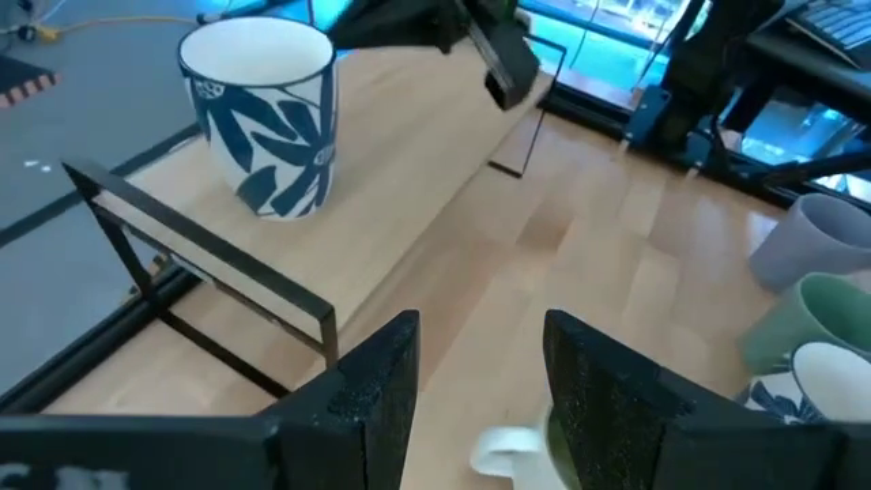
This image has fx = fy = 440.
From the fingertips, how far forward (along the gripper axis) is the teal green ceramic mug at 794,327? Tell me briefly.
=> The teal green ceramic mug at 794,327: 25.9 centimeters.
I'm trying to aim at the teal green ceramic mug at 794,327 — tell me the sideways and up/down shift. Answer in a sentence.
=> 31.6 centimeters to the right and 14.9 centimeters down should do it.
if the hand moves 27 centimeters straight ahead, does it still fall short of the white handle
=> no
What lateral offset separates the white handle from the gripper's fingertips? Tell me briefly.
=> Approximately 3.3 centimeters to the right.
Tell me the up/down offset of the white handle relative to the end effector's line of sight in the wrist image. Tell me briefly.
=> Looks like 16.9 centimeters down.
